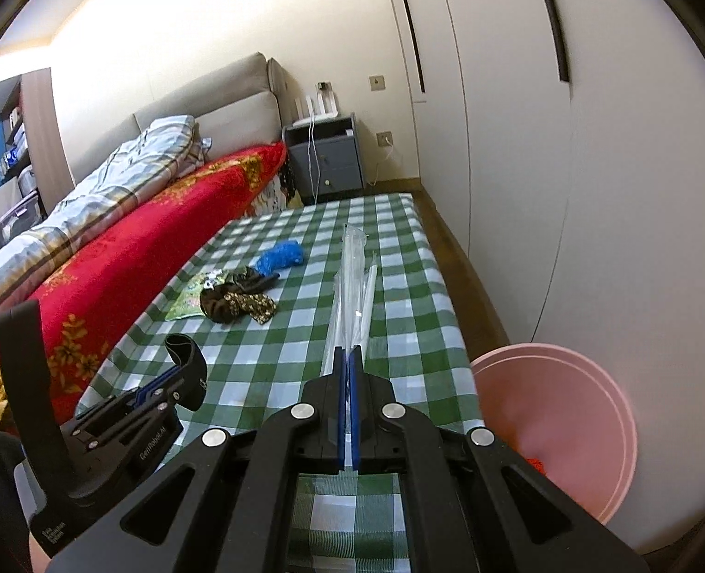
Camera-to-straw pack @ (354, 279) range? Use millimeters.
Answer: 154 mm
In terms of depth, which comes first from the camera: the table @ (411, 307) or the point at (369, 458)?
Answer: the point at (369, 458)
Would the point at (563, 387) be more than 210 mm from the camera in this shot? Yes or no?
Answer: yes
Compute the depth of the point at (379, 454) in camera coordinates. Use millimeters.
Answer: 67 mm
